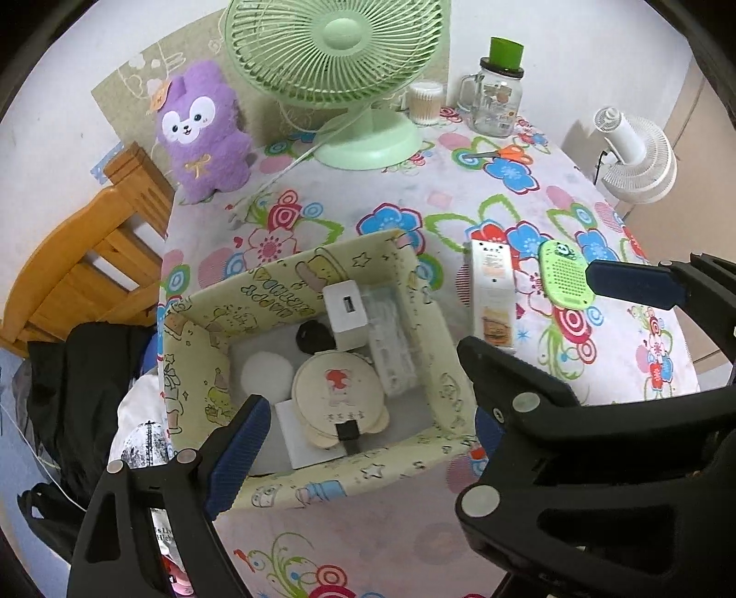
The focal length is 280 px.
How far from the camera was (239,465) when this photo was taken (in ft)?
0.270

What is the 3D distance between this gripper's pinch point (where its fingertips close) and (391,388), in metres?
0.082

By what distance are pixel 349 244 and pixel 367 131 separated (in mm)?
285

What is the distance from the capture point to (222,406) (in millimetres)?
217

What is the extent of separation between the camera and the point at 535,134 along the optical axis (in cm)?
39.5

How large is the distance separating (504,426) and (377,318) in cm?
15.0

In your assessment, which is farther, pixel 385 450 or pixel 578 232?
pixel 578 232

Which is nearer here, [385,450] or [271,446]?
[385,450]

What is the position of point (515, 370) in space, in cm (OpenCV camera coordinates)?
(4.2, 1.4, 7.4)

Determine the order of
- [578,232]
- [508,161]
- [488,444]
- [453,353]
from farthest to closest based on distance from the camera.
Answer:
1. [508,161]
2. [578,232]
3. [453,353]
4. [488,444]

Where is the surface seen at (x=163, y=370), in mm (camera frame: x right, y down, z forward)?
(-152, 36, 165)

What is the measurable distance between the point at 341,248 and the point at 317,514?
228mm

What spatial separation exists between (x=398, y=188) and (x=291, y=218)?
0.468 feet

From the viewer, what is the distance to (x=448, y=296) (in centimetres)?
28.0

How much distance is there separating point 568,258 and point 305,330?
0.315 metres

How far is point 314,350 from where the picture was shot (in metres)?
0.257

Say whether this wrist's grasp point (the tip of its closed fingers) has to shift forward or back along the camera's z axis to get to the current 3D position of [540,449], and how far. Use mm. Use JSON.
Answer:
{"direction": "back", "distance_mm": 79}

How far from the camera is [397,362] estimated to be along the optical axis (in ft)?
0.687

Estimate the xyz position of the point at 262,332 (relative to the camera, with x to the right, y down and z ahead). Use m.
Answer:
(-0.104, 0.010, 0.256)

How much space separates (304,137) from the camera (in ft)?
1.352

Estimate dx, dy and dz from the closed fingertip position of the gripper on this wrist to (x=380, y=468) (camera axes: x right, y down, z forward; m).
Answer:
(0.006, 0.046, 0.010)

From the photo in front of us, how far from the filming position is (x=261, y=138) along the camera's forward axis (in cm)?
40.4

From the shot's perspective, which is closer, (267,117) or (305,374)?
(305,374)

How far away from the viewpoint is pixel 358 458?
17.6 cm

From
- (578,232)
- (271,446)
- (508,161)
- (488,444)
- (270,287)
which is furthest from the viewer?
(508,161)

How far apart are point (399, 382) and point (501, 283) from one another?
14.6 centimetres

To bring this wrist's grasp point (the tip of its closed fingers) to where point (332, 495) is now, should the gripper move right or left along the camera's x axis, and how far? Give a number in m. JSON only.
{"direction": "left", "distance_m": 0.021}
